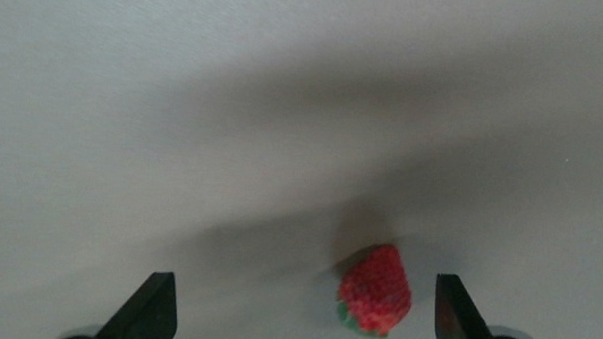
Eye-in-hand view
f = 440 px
the red strawberry width (real):
34 millimeters
the red strawberry camera range:
184 millimeters
